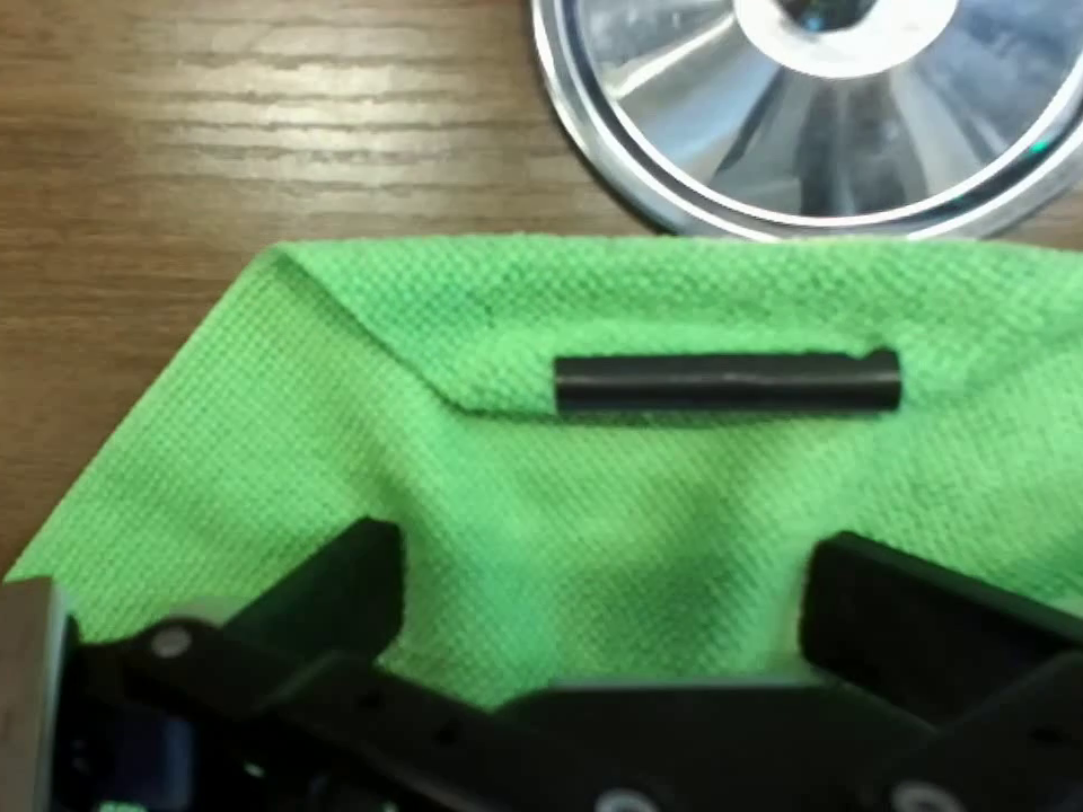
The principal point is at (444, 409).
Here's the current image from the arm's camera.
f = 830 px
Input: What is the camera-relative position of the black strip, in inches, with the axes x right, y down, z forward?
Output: (1.9, -0.2, 5.6)
